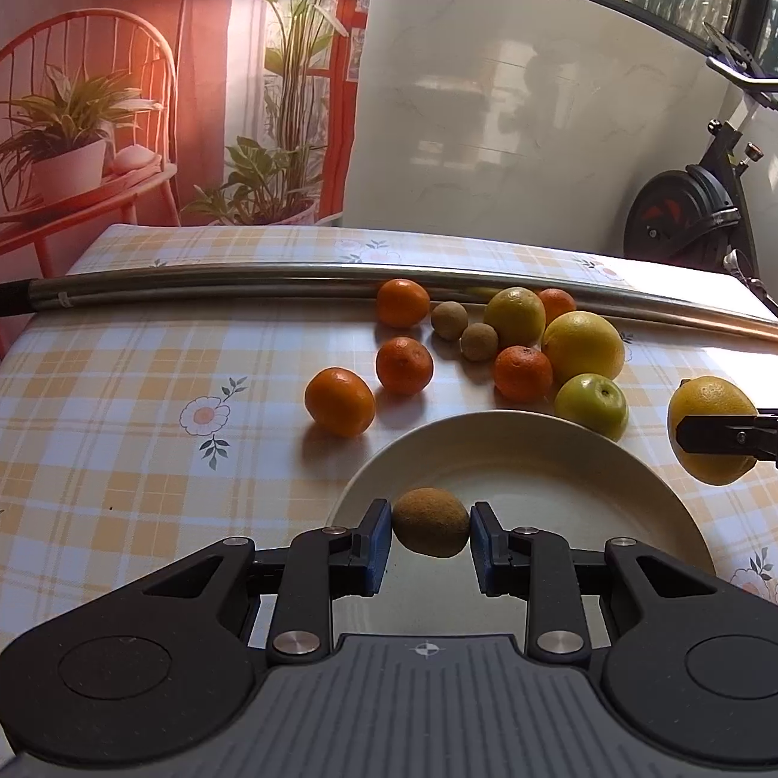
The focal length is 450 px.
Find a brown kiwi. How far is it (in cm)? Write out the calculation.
Location: (429, 520)
Endpoints: (427, 556), (434, 488)
Size in pixels = sqrt((434 - 427)^2 + (556 - 488)^2) = 68 px
True size: about 2.4 cm
Depth = focal length * true size / size in pixels = 450 * 2.4 / 68 = 15.9 cm
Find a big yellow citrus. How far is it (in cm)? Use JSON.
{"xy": [583, 345], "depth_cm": 28.2}
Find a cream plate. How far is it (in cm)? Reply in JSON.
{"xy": [556, 474], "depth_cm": 24.6}
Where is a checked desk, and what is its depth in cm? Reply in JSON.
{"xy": [107, 419], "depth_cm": 22.3}
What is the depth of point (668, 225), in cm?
116.5
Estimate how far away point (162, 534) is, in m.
0.186
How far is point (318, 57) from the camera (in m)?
0.747
